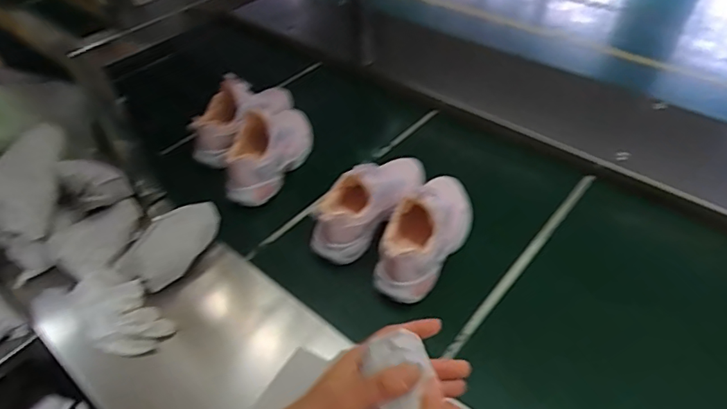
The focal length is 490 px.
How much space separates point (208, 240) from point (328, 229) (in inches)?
6.57

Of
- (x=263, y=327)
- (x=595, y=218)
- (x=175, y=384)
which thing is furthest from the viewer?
(x=595, y=218)

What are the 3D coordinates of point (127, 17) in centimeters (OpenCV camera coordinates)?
(-32.6, -25.9, 67.6)

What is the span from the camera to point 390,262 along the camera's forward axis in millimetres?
623

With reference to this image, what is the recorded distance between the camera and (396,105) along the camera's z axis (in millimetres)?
995

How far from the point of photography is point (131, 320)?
23.01 inches

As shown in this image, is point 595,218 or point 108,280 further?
point 595,218

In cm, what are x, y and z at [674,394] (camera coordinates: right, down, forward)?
(34.3, 20.9, 53.9)

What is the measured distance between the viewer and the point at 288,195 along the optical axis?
0.808 metres

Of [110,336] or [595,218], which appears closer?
[110,336]

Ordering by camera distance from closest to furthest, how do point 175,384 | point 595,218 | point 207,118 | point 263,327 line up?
point 175,384 < point 263,327 < point 595,218 < point 207,118

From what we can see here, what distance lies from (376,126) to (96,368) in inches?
23.94

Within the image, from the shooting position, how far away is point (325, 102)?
101.1 cm

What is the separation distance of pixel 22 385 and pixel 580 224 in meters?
0.983

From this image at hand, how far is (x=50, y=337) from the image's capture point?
59.5cm

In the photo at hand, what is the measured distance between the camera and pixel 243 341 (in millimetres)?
617

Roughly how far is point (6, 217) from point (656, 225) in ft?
2.876

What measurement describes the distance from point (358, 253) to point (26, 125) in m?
0.512

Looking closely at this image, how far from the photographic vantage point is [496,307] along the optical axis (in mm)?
636

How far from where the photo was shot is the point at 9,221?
639mm

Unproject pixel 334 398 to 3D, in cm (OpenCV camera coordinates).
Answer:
(-2.0, 13.2, 33.3)

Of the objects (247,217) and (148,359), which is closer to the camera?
(148,359)

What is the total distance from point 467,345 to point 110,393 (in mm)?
423
